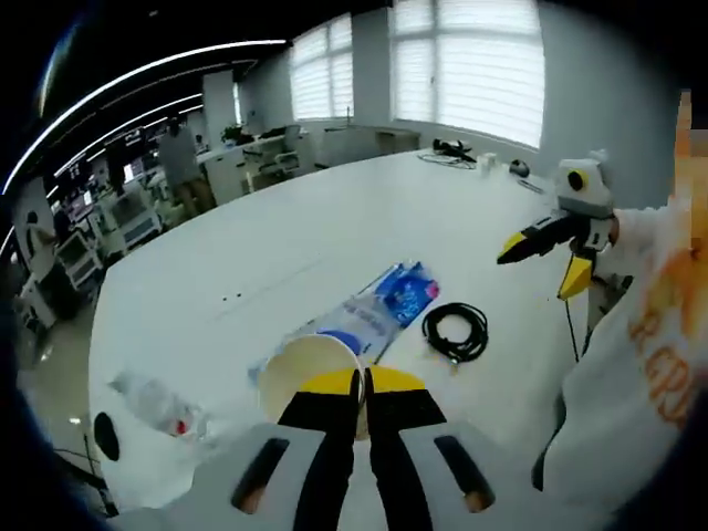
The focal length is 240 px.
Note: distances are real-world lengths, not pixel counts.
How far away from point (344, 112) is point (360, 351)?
11.780ft

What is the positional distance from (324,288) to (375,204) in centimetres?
40.4

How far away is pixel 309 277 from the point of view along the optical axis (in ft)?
1.552

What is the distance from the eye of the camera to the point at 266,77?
3884mm

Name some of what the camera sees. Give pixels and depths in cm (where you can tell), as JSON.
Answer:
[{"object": "coiled black cable", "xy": [455, 331]}, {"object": "smaller bright-blue patterned packet", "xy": [407, 294], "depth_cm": 41.9}, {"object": "white tabletop", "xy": [277, 249], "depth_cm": 55.7}, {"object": "red label", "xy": [180, 427]}, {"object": "flat blue-and-white plastic packet", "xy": [360, 321], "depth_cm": 36.0}]

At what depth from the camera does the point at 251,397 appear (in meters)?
0.268

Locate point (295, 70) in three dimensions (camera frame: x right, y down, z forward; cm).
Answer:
(-125.3, -367.7, 317.4)

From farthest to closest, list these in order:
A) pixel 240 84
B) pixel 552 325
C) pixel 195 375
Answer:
pixel 240 84 > pixel 552 325 > pixel 195 375

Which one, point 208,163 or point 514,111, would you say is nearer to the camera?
point 514,111

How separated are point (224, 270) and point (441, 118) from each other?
2.508m

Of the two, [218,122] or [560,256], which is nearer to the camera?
[560,256]

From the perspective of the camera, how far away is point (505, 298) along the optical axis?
0.403 meters

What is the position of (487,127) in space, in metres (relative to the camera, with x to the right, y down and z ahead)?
(1.222, -1.325, 1.755)

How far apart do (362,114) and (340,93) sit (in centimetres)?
63.0

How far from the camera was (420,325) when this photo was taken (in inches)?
14.55

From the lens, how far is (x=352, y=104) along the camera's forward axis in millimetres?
2791

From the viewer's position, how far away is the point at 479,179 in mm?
1018

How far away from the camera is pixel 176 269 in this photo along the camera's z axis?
50.3 centimetres
